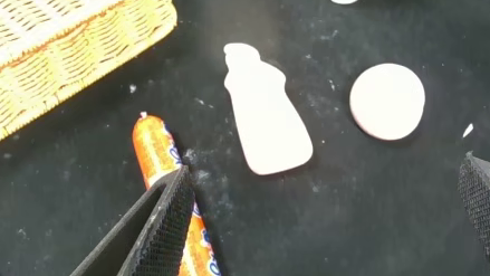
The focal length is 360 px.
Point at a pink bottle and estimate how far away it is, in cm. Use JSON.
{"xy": [267, 125], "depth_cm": 28.7}
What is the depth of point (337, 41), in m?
0.365
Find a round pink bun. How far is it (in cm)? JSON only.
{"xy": [387, 100], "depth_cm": 31.8}
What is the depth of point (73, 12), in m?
0.237
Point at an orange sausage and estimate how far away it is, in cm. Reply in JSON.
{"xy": [201, 272], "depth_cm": 24.0}
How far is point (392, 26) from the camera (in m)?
0.390
